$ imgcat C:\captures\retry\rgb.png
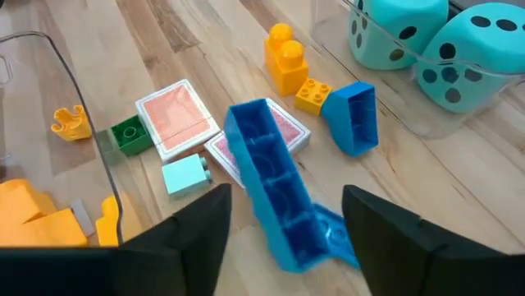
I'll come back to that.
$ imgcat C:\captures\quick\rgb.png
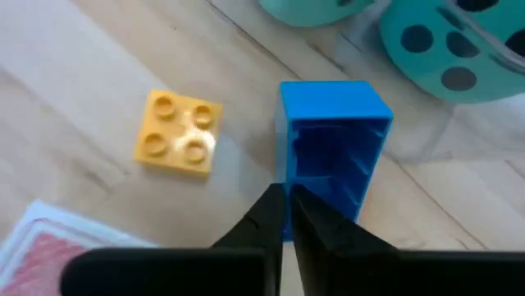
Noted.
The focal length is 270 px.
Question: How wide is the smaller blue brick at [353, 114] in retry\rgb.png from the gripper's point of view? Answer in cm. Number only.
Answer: 5.3

